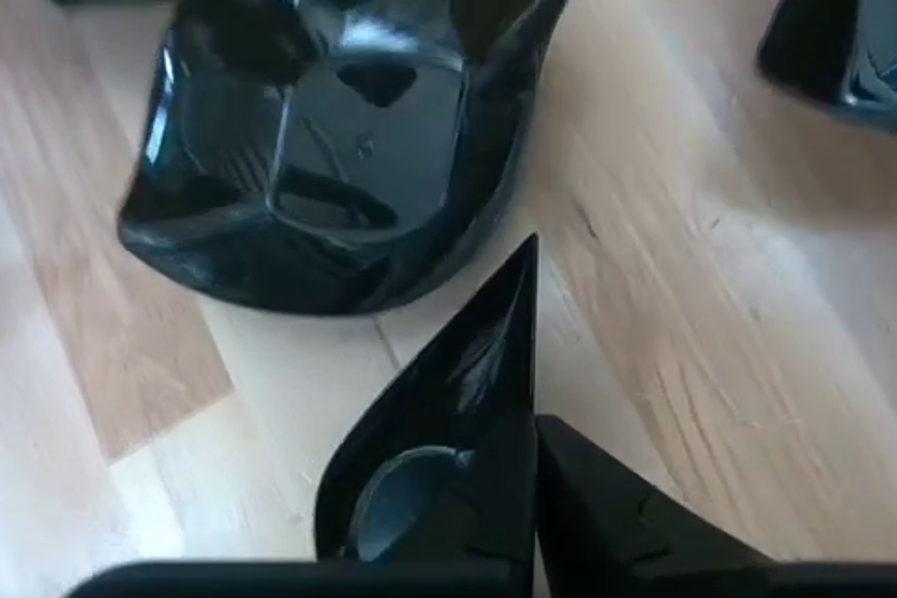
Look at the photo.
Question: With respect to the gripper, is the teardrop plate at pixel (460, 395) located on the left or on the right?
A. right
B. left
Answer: B

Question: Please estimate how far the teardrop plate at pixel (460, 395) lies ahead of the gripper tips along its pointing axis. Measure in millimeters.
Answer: 16 mm

